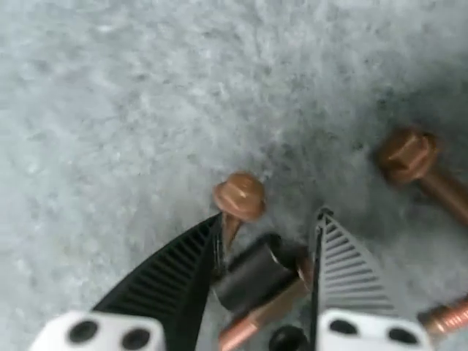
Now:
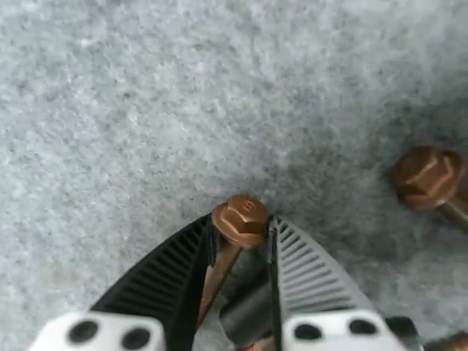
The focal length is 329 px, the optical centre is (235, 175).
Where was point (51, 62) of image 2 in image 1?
[71, 46]
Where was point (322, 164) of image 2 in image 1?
[316, 144]
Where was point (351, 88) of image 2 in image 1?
[341, 75]
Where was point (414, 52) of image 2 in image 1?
[396, 43]
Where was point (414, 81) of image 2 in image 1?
[397, 69]
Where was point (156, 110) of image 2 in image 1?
[167, 93]
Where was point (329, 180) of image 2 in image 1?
[322, 160]
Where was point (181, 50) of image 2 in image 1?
[193, 38]
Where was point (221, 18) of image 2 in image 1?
[228, 9]
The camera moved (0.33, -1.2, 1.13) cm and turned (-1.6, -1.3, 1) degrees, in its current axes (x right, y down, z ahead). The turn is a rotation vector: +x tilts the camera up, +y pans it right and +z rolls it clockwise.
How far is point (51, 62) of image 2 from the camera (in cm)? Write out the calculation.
Same point in image 1: (71, 46)
Lens distortion: small
With the camera's turn undone = (71, 46) rotated by (1.6, 1.3, -1) degrees = (76, 40)
Shift in x = 76 − 51 = 25 px
Pixels from centre = 76 − 235 = -159 px
Depth = (focal length × move right − pixels from centre × move ahead) ÷ shift = (329 × 0.33 − (-159) × 1.13) ÷ 25 = (108.57 − (-179.67)) ÷ 25 = 288.24 ÷ 25 = 11.5 cm
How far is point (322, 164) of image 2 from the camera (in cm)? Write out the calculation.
Same point in image 1: (316, 144)
Lens distortion: small
With the camera's turn undone = (316, 144) rotated by (1.6, 1.3, -1) degrees = (324, 133)
Shift in y = 133 − 164 = -31 px
Pixels from centre = 133 − 175 = -42 px
Depth = (focal length × move down − pixels from centre × move ahead) ÷ shift = (329 × (-1.2) − (-42) × 1.13) ÷ (-31) = (-394.8 − (-47.46)) ÷ (-31) = -347.34 ÷ (-31) = 11.2 cm
